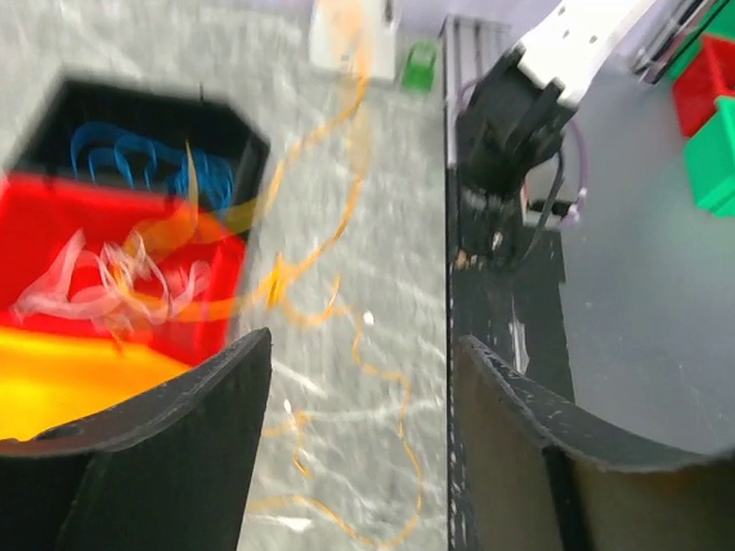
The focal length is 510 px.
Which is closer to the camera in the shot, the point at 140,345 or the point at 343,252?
the point at 140,345

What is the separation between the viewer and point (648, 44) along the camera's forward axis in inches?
27.19

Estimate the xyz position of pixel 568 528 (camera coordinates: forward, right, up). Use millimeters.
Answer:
(59, 24, -30)

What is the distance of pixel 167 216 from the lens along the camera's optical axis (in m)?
0.400

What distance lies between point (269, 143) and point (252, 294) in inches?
6.10

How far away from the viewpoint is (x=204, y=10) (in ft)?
2.069

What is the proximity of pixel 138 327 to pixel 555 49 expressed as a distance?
40.1 cm

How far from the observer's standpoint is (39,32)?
56.8cm

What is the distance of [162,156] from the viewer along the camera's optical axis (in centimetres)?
50.0

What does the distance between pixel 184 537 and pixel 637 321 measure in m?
0.513

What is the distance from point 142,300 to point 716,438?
1.729ft

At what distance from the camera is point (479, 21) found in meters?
0.703

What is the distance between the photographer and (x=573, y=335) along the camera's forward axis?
479 millimetres

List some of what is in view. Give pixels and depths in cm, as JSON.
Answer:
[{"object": "red bin", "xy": [50, 219], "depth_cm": 40.4}, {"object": "black bin", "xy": [50, 116], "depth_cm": 42.4}]

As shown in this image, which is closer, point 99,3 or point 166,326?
point 166,326

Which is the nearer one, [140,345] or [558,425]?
[558,425]

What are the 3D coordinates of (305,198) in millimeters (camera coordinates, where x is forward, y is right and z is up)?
(513, -62, 77)

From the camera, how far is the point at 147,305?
42.0 cm
